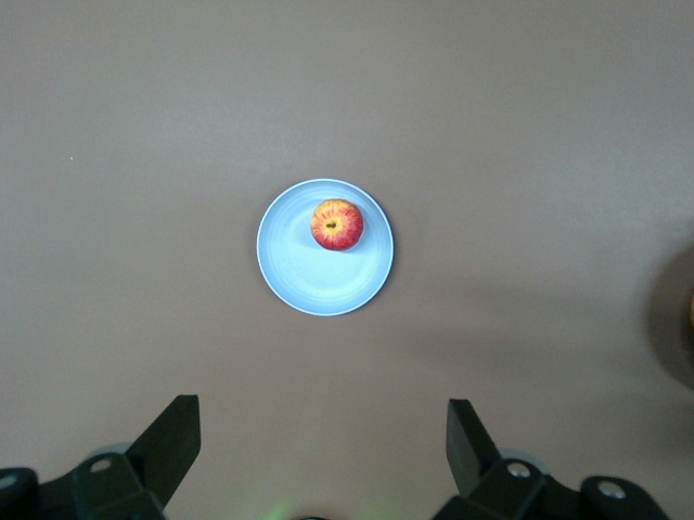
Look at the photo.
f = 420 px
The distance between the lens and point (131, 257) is 660 millimeters.
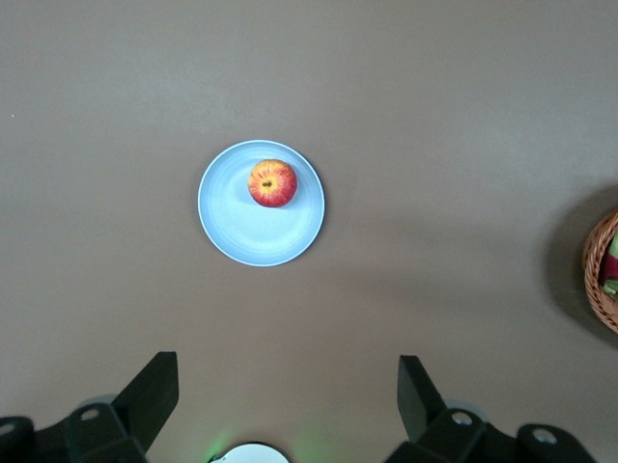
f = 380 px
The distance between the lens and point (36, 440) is 99 millimeters.
